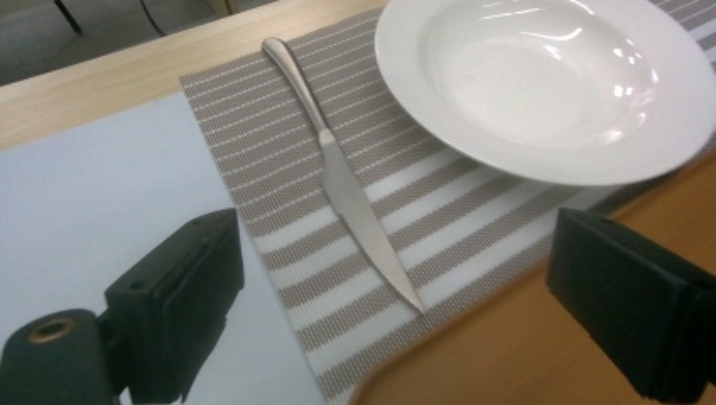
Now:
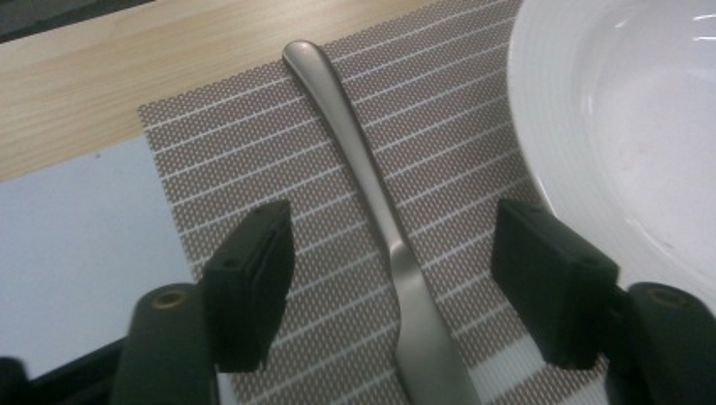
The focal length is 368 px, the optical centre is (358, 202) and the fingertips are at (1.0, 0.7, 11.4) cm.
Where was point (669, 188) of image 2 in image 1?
[484, 97]
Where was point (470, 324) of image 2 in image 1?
[365, 168]
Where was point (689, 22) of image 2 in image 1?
[482, 9]
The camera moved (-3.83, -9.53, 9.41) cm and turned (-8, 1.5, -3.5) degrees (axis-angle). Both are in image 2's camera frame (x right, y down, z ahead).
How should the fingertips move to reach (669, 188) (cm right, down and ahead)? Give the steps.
Match in image 1: (484, 97)
Lens distortion: small
Corrected for the turn = (484, 97) rotated by (8, -1.5, 3.5) degrees = (487, 48)
Shift in x = 487 - 669 = -182 px
Pixels from centre = 487 - 358 = 129 px
Depth = (focal length × move right - pixels from centre × move ahead) / shift = (368 × (-3.83) - 129 × 9.41) / (-182) = (-1409.44 - 1213.89) / (-182) = -2623.33 / (-182) = 14.4 cm
Right of the camera = (x - centre x) × depth / focal length = (669 - 358) × 14.4 / 368 = 12.2 cm
Down from the camera = (y - centre y) × depth / focal length = (188 - 202) × 14.4 / 368 = -0.5 cm
From the fingertips = (right, down, depth) - fingertips = (12.2, -0.5, 14.4) - (1.0, 0.7, 11.4) = (11.2, -1.2, 3.0) cm
Would the fingertips close on that exact spot? no
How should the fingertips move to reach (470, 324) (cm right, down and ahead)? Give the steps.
Match in image 1: (365, 168)
Lens distortion: small
Corrected for the turn = (365, 168) rotated by (8, -1.5, 3.5) degrees = (359, 115)
Shift in y = 115 - 324 = -209 px
Pixels from centre = 115 - 202 = -87 px
Depth = (focal length × move down - pixels from centre × move ahead) / shift = (368 × (-9.53) - (-87) × 9.41) / (-209) = (-3507.04 - (-818.67)) / (-209) = -2688.37 / (-209) = 12.9 cm
Right of the camera = (x - centre x) × depth / focal length = (470 - 358) × 12.9 / 368 = 3.9 cm
Down from the camera = (y - centre y) × depth / focal length = (324 - 202) × 12.9 / 368 = 4.3 cm
From the fingertips = (right, down, depth) - fingertips = (3.9, 4.3, 12.9) - (1.0, 0.7, 11.4) = (2.9, 3.6, 1.5) cm
Would the fingertips close on that exact spot? no
